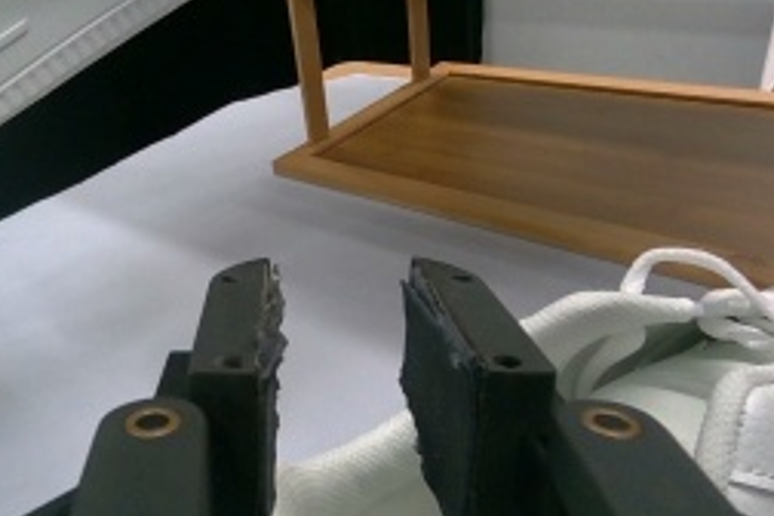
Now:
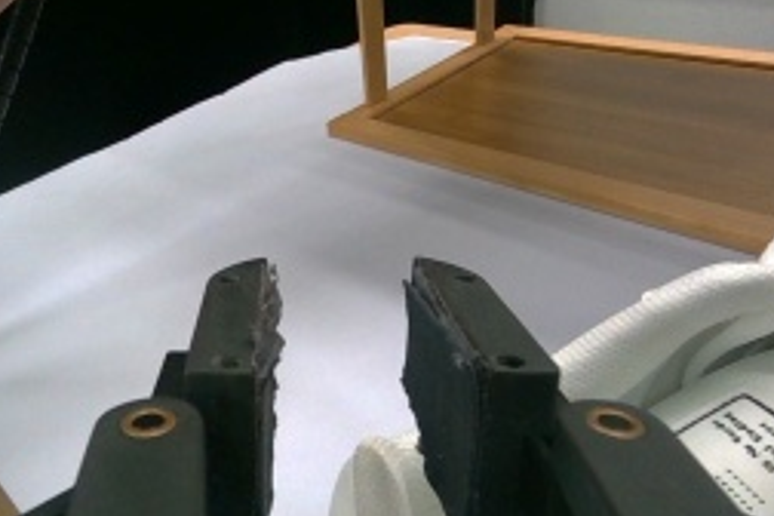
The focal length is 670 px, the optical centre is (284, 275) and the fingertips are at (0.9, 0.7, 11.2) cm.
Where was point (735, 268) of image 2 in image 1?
[587, 297]
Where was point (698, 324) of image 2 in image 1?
[571, 346]
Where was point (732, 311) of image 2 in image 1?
[596, 334]
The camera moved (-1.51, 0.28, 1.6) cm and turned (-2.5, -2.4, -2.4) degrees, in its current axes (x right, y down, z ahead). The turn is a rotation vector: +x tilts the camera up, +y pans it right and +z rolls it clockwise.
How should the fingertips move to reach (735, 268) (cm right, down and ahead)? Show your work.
Match in image 1: (587, 297)
Lens distortion: small
Corrected for the turn = (587, 297) rotated by (2.5, 2.4, 2.4) degrees = (621, 281)
Parallax in x = 621 - 735 = -114 px
Pixels from centre = 621 - 284 = 337 px
Depth = (focal length * move right - pixels from centre * move ahead) / parallax = (670 * (-1.51) - 337 * 1.6) / (-114) = (-1011.7 - 539.2) / (-114) = -1550.9 / (-114) = 13.6 cm
Right of the camera = (x - centre x) * depth / focal length = (735 - 284) * 13.6 / 670 = 9.2 cm
Down from the camera = (y - centre y) * depth / focal length = (268 - 275) * 13.6 / 670 = -0.1 cm
From the fingertips = (right, down, depth) - fingertips = (9.2, -0.1, 13.6) - (0.9, 0.7, 11.2) = (8.3, -0.8, 2.4) cm
Between the fingers? no
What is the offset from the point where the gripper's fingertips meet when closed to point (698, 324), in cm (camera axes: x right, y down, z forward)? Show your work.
Match in image 1: (571, 346)
Lens distortion: small
Corrected for the turn = (571, 346) rotated by (2.5, 2.4, 2.4) degrees = (601, 330)
Parallax in x = 601 - 698 = -97 px
Pixels from centre = 601 - 284 = 317 px
Depth = (focal length * move right - pixels from centre * move ahead) / parallax = (670 * (-1.51) - 317 * 1.6) / (-97) = (-1011.7 - 507.2) / (-97) = -1518.9 / (-97) = 15.7 cm
Right of the camera = (x - centre x) * depth / focal length = (698 - 284) * 15.7 / 670 = 9.7 cm
Down from the camera = (y - centre y) * depth / focal length = (324 - 275) * 15.7 / 670 = 1.1 cm
From the fingertips = (right, down, depth) - fingertips = (9.7, 1.1, 15.7) - (0.9, 0.7, 11.2) = (8.8, 0.4, 4.5) cm
Between the fingers? no
